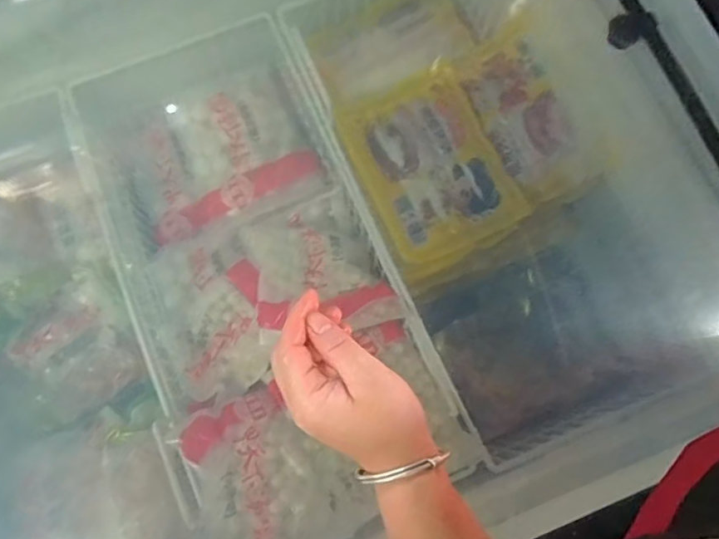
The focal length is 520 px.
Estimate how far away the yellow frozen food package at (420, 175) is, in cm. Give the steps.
Endpoints: (381, 91), (467, 263)
Real span ≈ 22.5 cm
Apparent span = √((467 − 381)² + (263 − 91)²) = 192 px
Distance from the camera = focal length × real span / apparent span = 520 × 22.5 / 192 = 60.9 cm
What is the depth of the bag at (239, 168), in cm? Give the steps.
Endpoints: (135, 194), (301, 125)
Real span ≈ 24.6 cm
Apparent span = √((301 − 135)² + (194 − 125)²) = 180 px
Distance from the camera = focal length × real span / apparent span = 520 × 24.6 / 180 = 71.1 cm
